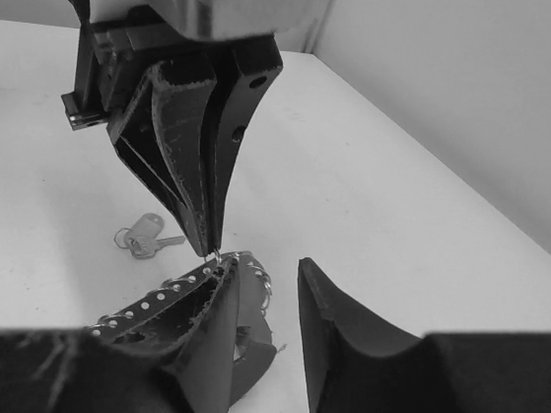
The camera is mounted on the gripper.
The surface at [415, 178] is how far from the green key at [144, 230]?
My estimate is 42.2 cm.

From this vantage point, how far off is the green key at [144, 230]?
Estimated at 34.6 cm.

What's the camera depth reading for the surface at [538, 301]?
Its depth is about 45.7 cm.

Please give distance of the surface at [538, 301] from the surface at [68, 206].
Around 53.0 cm, point to point.

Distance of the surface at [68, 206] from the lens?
Maybe 34.3 cm.

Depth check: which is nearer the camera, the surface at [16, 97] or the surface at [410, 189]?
That would be the surface at [16, 97].

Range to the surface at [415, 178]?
Somewhere near 59.5 cm.

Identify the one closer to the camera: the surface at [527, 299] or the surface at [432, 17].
The surface at [527, 299] is closer.

